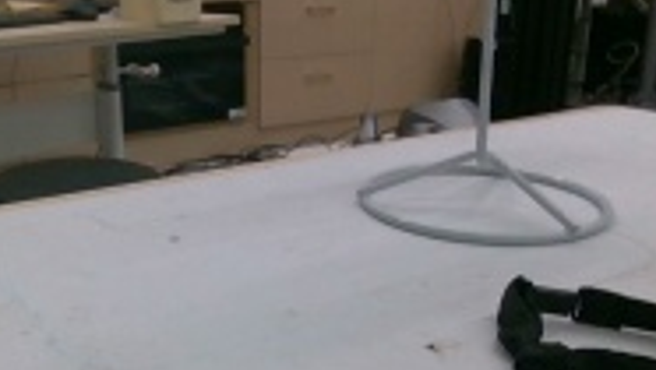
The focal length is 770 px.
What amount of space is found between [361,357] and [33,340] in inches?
4.80

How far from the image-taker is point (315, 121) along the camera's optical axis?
325.6cm

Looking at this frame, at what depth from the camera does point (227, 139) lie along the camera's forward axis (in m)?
3.04

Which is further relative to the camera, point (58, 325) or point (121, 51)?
point (121, 51)

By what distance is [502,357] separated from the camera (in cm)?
28.0

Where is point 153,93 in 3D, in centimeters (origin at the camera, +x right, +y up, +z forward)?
(-66.1, 34.3, 283.0)

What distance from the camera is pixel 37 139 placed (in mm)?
1956

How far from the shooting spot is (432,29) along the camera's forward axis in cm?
347.2

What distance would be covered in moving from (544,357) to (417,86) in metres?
3.31

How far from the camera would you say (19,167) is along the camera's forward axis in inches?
51.27

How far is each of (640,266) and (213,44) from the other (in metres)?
2.67

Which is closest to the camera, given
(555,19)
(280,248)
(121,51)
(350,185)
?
(280,248)

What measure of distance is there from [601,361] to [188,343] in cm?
14.0

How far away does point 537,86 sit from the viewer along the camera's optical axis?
219.6 centimetres

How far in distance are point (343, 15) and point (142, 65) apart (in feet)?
2.97

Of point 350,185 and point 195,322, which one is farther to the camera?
point 350,185

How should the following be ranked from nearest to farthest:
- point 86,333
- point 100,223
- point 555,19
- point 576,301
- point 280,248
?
1. point 86,333
2. point 576,301
3. point 280,248
4. point 100,223
5. point 555,19

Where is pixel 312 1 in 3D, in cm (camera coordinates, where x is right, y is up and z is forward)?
(-7.6, 72.3, 308.4)

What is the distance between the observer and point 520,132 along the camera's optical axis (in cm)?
64.0

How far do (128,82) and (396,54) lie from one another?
121.5cm

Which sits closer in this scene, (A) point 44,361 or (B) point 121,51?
(A) point 44,361

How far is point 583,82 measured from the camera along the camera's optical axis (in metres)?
3.71

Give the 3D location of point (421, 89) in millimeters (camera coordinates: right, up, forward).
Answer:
(399, 421, 3531)
